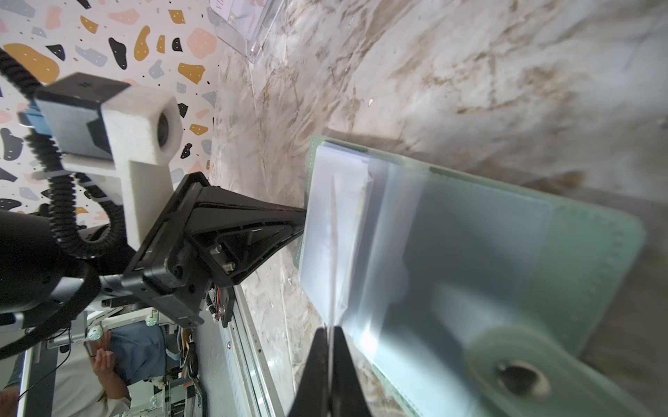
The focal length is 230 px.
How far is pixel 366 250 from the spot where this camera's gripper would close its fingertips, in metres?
0.046

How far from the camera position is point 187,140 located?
1.972ft

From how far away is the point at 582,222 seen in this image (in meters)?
0.063

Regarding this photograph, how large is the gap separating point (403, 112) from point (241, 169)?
28.6cm

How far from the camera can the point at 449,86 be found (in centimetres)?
10.0

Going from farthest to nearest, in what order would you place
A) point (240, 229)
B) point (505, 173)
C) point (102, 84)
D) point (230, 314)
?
point (230, 314) → point (240, 229) → point (102, 84) → point (505, 173)

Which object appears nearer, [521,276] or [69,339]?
[521,276]

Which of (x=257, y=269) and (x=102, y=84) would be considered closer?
(x=102, y=84)

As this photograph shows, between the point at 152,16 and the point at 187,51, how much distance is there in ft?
0.246

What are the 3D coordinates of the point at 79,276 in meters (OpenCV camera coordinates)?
(-0.163, 0.043, 0.152)

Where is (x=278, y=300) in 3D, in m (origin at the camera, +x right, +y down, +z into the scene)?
(-0.051, 0.090, 0.237)

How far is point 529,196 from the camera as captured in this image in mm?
73

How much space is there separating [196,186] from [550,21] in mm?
213

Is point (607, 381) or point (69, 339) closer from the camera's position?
point (607, 381)

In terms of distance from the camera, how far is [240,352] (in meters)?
0.333

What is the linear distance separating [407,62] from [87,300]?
246 mm

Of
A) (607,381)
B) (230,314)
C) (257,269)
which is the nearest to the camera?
(607,381)

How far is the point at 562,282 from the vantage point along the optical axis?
67 mm

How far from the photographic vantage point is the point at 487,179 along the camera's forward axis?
0.279 feet

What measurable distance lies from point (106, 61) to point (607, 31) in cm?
70.8

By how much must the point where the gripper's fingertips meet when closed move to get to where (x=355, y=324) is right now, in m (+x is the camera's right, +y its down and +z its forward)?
(0.016, 0.012, 0.037)

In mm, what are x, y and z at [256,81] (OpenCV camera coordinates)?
(-95, -152, 306)

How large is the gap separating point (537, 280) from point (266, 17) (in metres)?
0.323

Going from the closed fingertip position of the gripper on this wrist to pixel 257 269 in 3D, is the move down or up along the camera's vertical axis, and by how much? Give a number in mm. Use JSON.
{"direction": "down", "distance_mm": 23}

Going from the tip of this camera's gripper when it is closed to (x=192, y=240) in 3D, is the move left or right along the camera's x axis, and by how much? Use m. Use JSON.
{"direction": "left", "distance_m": 0.085}

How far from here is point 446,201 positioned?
92 millimetres

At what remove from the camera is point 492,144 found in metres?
0.087
